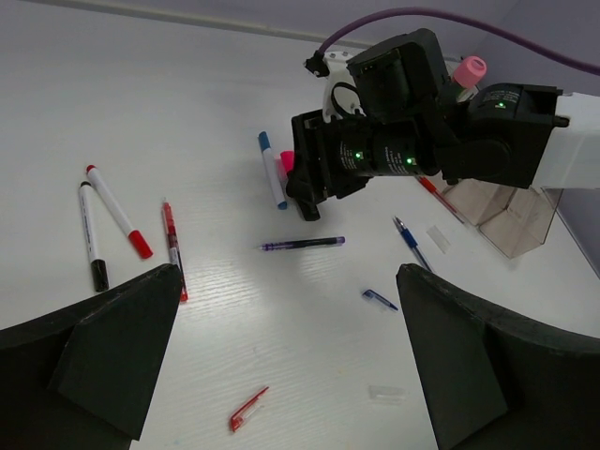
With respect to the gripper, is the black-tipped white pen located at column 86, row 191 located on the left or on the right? Relative to the gripper, the black-tipped white pen located at column 86, row 191 is on the left.
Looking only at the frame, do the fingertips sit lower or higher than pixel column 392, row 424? In the frame, the fingertips appear higher than pixel column 392, row 424.
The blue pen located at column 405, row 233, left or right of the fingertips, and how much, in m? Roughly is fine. I need to move sideways to line up with the blue pen located at column 405, row 233, and the move is 0.16 m right.
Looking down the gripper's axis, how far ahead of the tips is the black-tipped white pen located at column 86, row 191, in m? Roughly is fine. The forward offset of the black-tipped white pen located at column 86, row 191 from the gripper's fingertips along the gripper's axis is 0.19 m.
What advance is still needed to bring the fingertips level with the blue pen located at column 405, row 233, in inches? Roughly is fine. The axial distance from the jaws to the blue pen located at column 405, row 233 is 10 in.
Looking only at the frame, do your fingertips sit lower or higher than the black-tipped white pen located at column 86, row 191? In the frame, the fingertips appear lower than the black-tipped white pen located at column 86, row 191.
